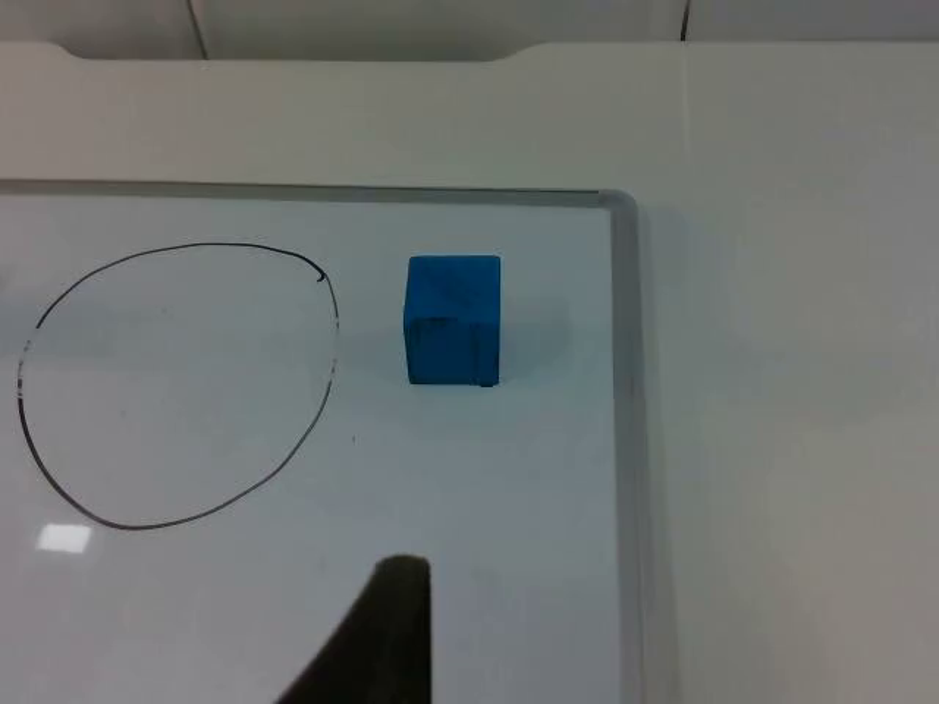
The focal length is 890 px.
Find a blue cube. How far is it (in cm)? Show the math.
Location: (452, 321)
Endpoints: (452, 255), (452, 385)
Apparent size = 385 - 255 = 130 px
Physical size ~ 6.9 cm
Depth = focal length * physical size / apparent size = 890 * 6.9 / 130 = 47.2 cm
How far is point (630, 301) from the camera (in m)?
0.523
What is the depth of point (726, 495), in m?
0.437
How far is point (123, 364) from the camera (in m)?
0.506
